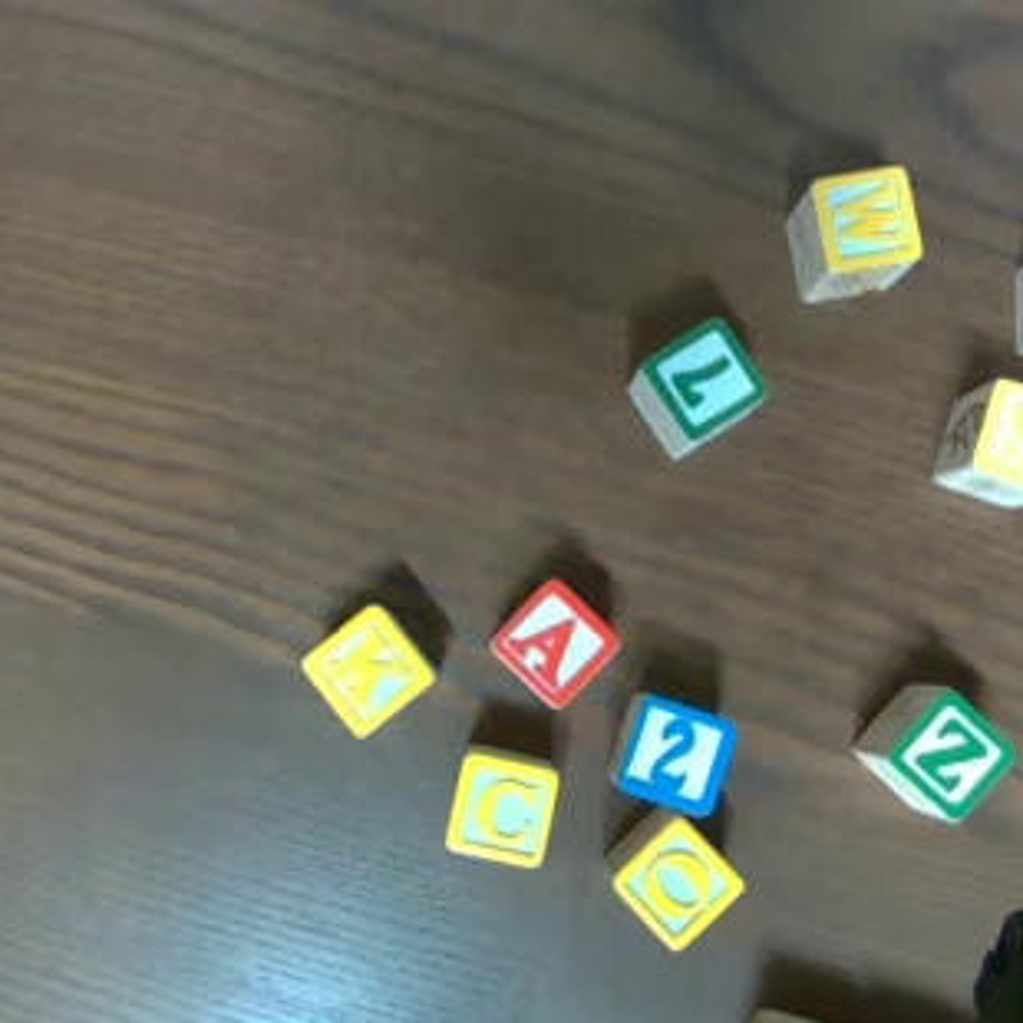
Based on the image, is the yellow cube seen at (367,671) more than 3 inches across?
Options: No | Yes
No
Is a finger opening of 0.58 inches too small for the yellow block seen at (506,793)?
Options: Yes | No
Yes
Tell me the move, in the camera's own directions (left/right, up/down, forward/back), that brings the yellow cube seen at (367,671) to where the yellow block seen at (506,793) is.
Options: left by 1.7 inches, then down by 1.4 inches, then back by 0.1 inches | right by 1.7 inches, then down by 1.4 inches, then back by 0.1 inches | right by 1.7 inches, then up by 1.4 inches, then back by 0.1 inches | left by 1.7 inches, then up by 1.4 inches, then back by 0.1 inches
right by 1.7 inches, then down by 1.4 inches, then back by 0.1 inches
